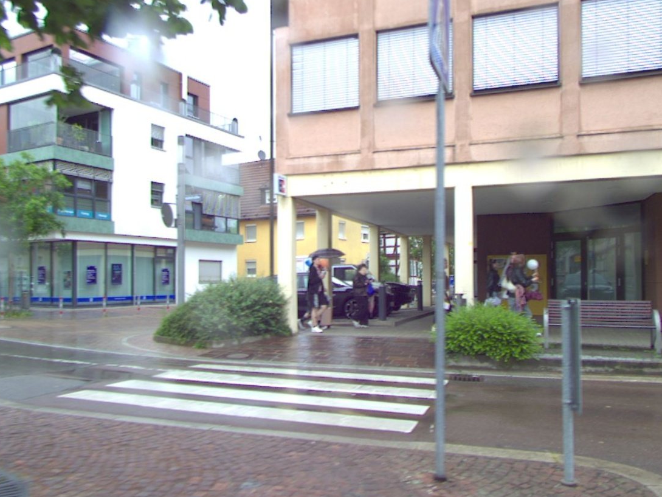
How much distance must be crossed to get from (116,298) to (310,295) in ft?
57.6

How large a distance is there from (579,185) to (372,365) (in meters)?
6.42

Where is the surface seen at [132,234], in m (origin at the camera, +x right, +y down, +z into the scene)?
(-9.89, -0.68, 29.31)

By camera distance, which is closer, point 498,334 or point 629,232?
point 498,334

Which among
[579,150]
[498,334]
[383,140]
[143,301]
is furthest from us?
[143,301]

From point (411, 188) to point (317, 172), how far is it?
2115 millimetres

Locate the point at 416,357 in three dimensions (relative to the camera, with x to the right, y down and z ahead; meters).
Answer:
(1.49, 1.85, 10.71)

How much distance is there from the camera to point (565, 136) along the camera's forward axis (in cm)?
1218

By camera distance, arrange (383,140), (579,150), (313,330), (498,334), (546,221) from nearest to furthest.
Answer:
1. (498,334)
2. (579,150)
3. (383,140)
4. (313,330)
5. (546,221)

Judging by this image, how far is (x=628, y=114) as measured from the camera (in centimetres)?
1167

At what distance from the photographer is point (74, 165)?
2633cm

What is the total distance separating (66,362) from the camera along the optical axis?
32.6ft

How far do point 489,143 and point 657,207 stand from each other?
4632 mm

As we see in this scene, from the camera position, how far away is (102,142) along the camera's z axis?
28.2m

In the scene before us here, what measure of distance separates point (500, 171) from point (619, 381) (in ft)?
15.3

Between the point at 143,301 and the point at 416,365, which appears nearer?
the point at 416,365

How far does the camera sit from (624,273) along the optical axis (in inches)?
618

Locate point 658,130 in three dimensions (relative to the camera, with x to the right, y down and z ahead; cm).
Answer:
(587, -203, 1146)

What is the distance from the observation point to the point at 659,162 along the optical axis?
11.5 metres

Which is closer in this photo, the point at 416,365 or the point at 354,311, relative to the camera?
the point at 416,365

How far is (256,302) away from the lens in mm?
12730

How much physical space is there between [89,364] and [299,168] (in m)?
6.23

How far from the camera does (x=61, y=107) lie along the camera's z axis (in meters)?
4.53
